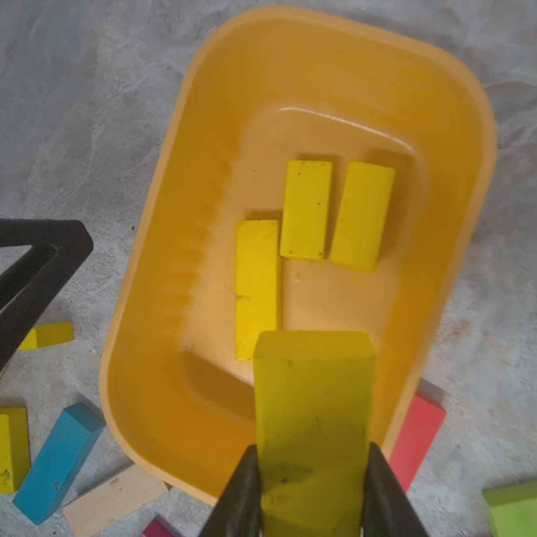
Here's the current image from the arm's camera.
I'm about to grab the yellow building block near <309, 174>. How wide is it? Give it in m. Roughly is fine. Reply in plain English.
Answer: Close to 0.03 meters.
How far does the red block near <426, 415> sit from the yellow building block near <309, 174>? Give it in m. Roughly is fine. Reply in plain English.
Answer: roughly 0.17 meters
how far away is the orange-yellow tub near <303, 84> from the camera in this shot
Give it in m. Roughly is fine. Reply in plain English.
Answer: 0.19 meters.
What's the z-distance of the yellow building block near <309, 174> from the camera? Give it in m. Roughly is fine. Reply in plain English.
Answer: I'd say 0.20 meters.
